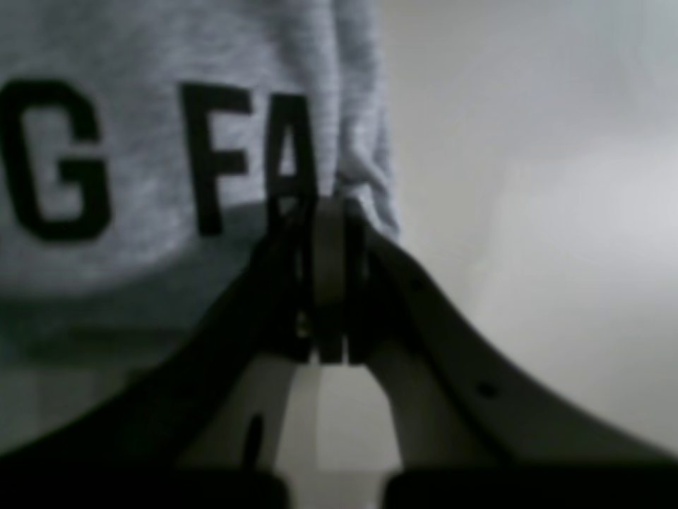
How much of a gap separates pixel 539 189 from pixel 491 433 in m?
0.098

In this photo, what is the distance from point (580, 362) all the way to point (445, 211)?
2.86 inches

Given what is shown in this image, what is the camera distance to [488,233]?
126 mm

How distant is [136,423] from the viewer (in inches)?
2.04

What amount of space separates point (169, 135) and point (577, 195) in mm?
128

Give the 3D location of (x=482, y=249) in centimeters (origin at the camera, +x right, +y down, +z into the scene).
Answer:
(4.7, -0.1, 12.7)

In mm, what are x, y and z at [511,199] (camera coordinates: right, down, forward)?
(56, -18, 125)

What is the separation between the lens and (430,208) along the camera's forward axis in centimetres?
12.5

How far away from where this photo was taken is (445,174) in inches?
4.86

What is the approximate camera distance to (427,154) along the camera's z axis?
0.123 m

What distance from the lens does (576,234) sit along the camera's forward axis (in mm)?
127

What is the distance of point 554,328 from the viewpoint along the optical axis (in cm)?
13.3

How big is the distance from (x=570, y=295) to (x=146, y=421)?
131mm

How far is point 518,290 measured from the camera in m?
0.130

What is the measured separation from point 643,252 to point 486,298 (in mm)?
54

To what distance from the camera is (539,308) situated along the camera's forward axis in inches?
5.16

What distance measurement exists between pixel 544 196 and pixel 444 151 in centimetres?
3.6

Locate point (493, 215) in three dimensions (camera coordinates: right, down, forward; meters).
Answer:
(0.050, -0.013, 0.126)
